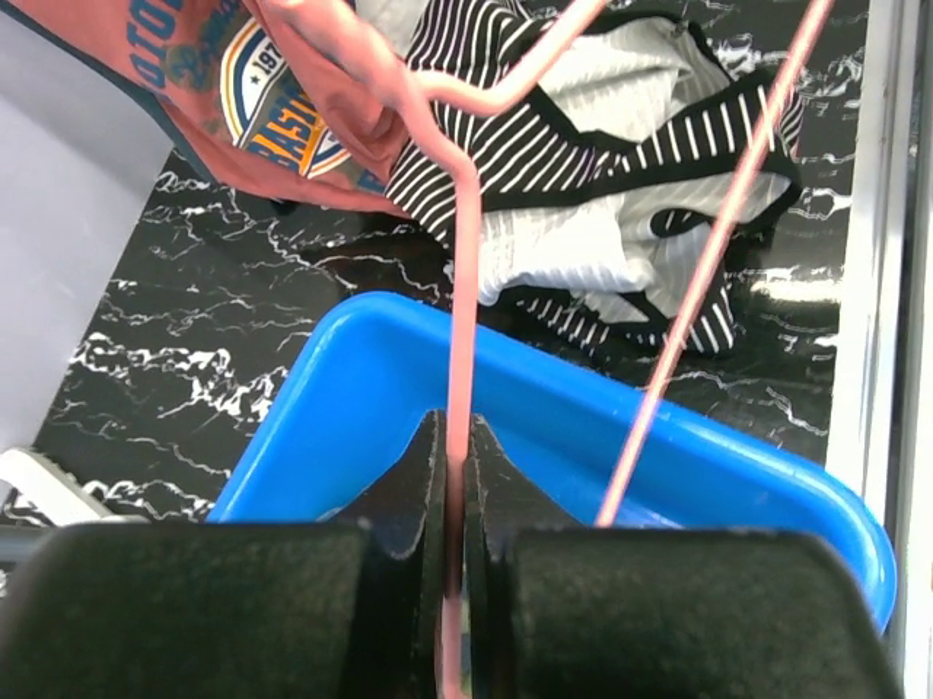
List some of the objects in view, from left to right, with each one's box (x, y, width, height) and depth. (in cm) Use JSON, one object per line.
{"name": "blue plastic bin", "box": [210, 293, 685, 335], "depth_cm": 37.8}
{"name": "black white striped garment", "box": [386, 0, 416, 355], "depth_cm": 34.3}

